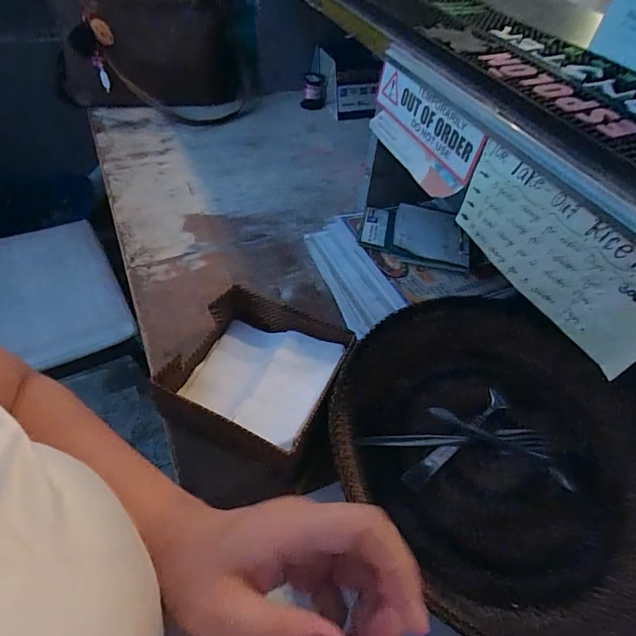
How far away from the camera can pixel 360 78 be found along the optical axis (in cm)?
86.3

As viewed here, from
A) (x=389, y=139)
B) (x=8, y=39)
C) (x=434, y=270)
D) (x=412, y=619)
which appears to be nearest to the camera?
(x=412, y=619)

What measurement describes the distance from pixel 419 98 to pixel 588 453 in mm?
406

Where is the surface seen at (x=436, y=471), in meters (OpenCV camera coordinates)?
(0.110, 0.142, 0.391)

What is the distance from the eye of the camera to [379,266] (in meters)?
0.572

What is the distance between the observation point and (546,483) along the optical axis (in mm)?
394

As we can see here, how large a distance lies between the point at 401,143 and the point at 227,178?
0.320 m

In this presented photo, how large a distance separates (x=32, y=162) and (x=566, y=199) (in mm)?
1585

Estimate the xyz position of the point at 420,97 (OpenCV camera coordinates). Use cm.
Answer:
(11.1, -24.0, 46.0)

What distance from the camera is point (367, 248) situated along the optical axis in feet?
1.924

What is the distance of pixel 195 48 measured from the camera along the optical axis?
0.940 metres

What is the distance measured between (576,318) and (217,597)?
13.09 inches

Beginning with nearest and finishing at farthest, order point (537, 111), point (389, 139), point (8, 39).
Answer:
point (537, 111)
point (389, 139)
point (8, 39)

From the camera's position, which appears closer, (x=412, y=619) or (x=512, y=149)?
(x=412, y=619)

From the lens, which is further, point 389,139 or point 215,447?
point 389,139

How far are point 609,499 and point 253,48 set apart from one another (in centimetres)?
104.0

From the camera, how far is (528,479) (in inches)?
15.60

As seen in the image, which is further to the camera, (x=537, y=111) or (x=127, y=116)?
(x=127, y=116)

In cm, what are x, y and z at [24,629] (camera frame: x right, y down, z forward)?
(-8.7, 9.2, 12.5)

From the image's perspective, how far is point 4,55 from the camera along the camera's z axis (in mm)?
1143

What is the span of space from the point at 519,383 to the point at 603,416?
8.3cm

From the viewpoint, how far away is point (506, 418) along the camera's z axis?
43.6cm

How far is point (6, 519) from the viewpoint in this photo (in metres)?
0.139
